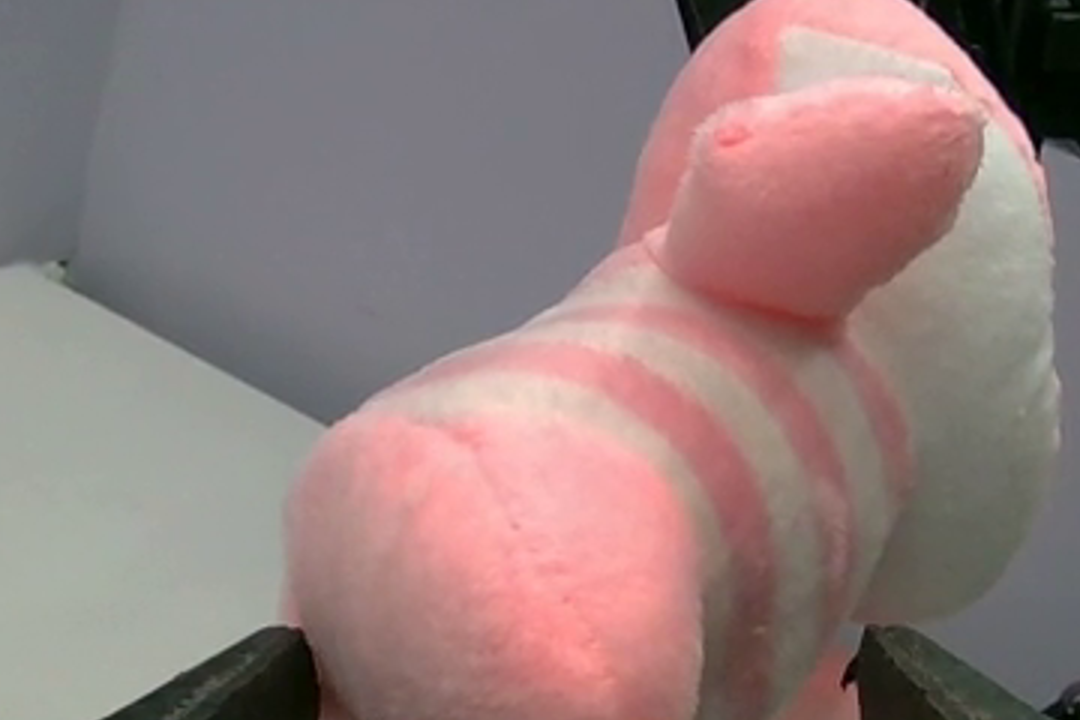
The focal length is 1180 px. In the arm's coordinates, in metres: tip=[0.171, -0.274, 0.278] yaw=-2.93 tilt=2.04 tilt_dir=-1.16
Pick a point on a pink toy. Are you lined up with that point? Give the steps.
Pink toy: pixel (586, 553)
Spot straight below the gripper: (586, 645)
Gap right in the image ~ -0.006 m
Gap up in the image ~ -0.024 m, ignoring height (the point only appears above the landing spot because of the viewpoint)
Image right, in the arm's axes = (cos(yaw), sin(yaw)) = (cos(-2.93), sin(-2.93)) = (-0.978, -0.210)
Image up, in the arm's axes = (-sin(yaw), cos(yaw)) = (0.210, -0.978)
Move = gap right * image right + gap up * image up = -0.006 * (-0.978, -0.210) + (-0.024) * (0.210, -0.978) = (0.001, 0.025) m
Target = tip + move = (0.171, -0.274) + (0.001, 0.025) = (0.172, -0.249) m
Distance to move = sqrt(0.001**2 + 0.025**2) = 0.025 m
Lined up (within 0.02 m)? 0.025 >= 0.02, so no
